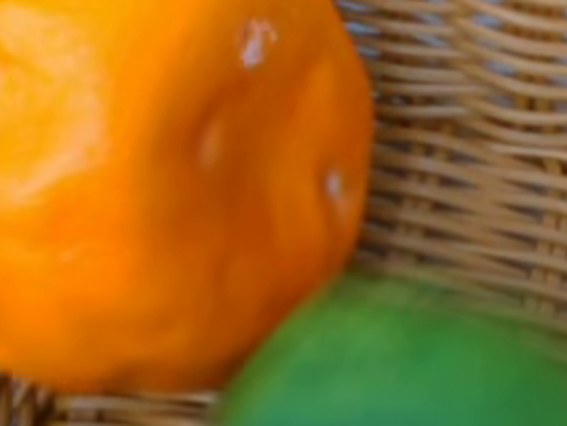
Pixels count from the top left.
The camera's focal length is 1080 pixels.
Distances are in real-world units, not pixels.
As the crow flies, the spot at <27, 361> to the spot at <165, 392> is 2.1 cm.
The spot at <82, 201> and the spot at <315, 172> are 3.7 cm apart.
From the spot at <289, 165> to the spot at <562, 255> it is 6.6 cm.
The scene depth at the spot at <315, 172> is 15.8 cm.
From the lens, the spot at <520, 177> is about 20.0 cm away.
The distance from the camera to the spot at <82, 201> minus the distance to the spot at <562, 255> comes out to -5.9 cm.
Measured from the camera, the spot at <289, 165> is 15.5 cm away.
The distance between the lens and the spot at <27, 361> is 15.1 cm.
